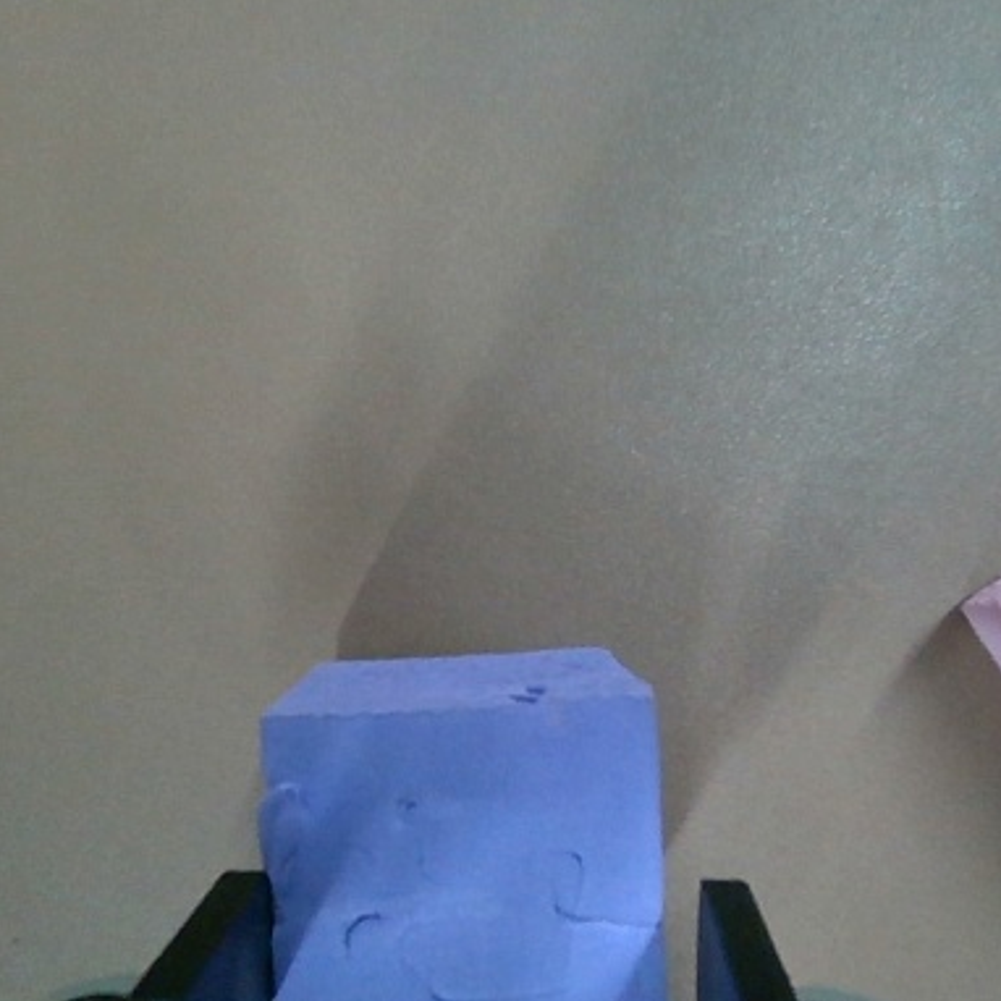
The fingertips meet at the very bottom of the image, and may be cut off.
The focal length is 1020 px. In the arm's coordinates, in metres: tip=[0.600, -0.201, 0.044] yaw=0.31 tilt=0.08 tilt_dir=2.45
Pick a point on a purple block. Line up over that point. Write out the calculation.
Purple block: at (459, 902)
Spot straight below the gripper: (484, 953)
Gap right in the image: about -0.002 m
Gap up in the image: about 0.013 m
Image right, in the arm's axes = (cos(yaw), sin(yaw)) = (cos(0.31), sin(0.31)) = (0.952, 0.305)
Image up, in the arm's axes = (-sin(yaw), cos(yaw)) = (-0.305, 0.952)
Move = gap right * image right + gap up * image up = -0.002 * (0.952, 0.305) + 0.013 * (-0.305, 0.952) = (-0.006, 0.012) m
New position = tip + move = (0.600, -0.201) + (-0.006, 0.012) = (0.594, -0.189) m
Distance to move = sqrt((-0.006)^2 + 0.012^2) = 0.013 m
Lined up before the move (within 0.02 m)? 0.013 < 0.02, so yes
